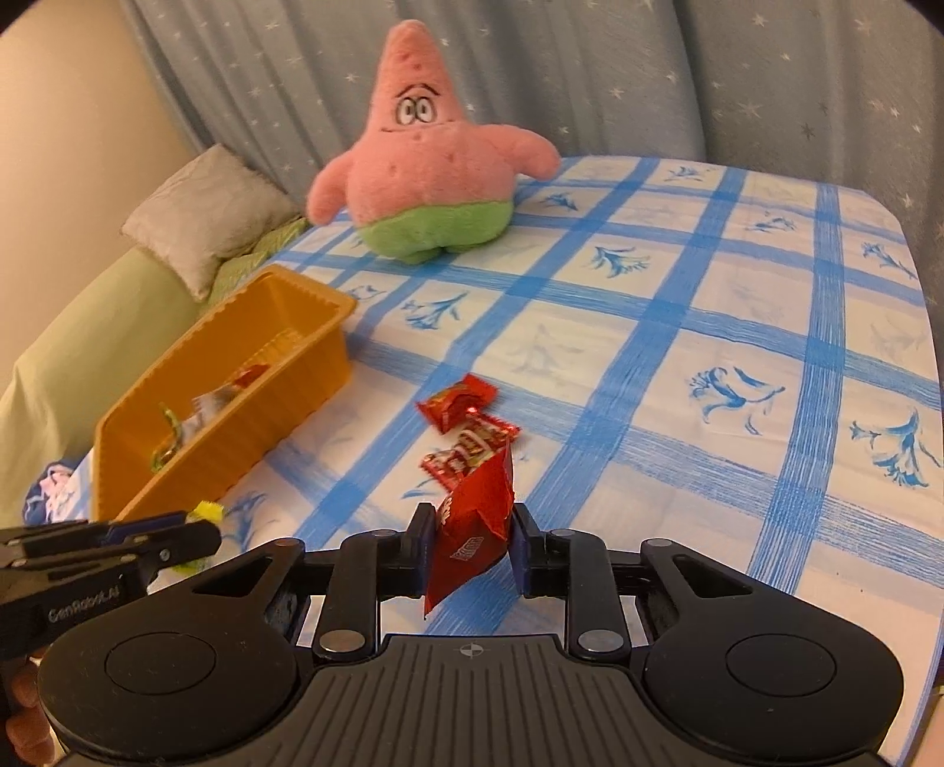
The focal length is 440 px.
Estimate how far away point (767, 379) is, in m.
0.217
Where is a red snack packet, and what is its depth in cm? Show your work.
Position in the image: (447, 408)
Opposite edges: (428, 419), (488, 383)
Span in pixels = sqrt((488 - 428)^2 + (419 - 383)^2) = 70 px
True span: about 4.5 cm
Distance from the camera = focal length * true span / span in pixels = 440 * 4.5 / 70 = 28.3 cm
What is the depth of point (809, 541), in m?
0.154
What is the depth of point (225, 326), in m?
0.407
